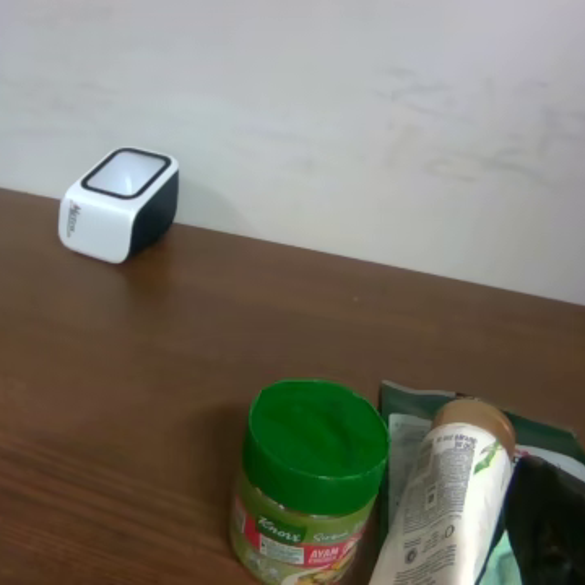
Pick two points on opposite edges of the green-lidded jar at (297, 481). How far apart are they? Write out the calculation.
True span: about 6.0 cm
Opposite edges: (240, 472), (375, 495)
Apparent span = sqrt((375 - 240)^2 + (495 - 472)^2) = 137 px
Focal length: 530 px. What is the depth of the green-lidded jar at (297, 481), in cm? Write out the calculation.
Depth = focal length * true span / apparent span = 530 * 6.0 / 137 = 23.2 cm
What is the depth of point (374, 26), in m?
0.52
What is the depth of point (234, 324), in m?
0.47
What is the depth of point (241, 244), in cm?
62.9
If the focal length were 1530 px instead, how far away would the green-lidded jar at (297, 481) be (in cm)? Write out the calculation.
Depth = focal length * true span / apparent span = 1530 * 6.0 / 137 = 67.0 cm
